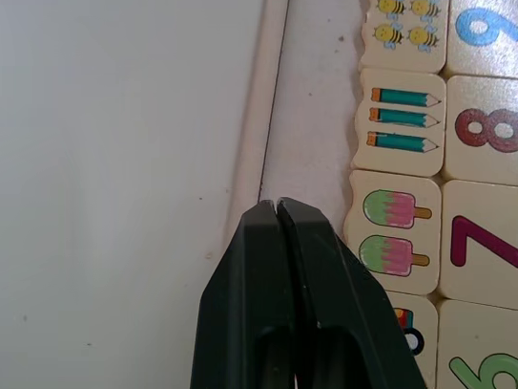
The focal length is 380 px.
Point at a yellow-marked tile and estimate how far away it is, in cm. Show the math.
Location: (392, 221)
Endpoints: (343, 226), (439, 238)
Apparent span = √((439 − 343)² + (238 − 226)²) = 97 px
Real span ≈ 2.8 cm
Distance = focal length × real span ÷ apparent span = 380 × 2.8 ÷ 97 = 11.0 cm
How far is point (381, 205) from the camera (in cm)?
11.5
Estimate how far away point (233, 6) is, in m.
0.144
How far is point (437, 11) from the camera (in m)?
0.130
